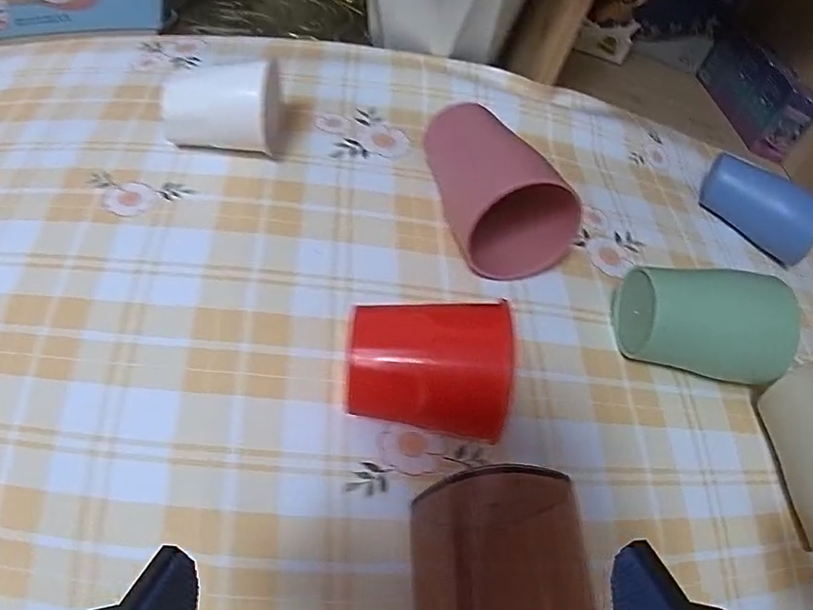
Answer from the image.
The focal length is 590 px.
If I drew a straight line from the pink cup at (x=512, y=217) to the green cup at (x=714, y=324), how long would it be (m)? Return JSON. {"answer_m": 0.14}
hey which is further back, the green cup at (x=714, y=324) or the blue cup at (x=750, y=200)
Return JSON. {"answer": "blue cup"}
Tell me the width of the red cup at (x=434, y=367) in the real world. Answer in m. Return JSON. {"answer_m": 0.07}
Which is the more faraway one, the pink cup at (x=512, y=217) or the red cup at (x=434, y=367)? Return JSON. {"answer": "pink cup"}
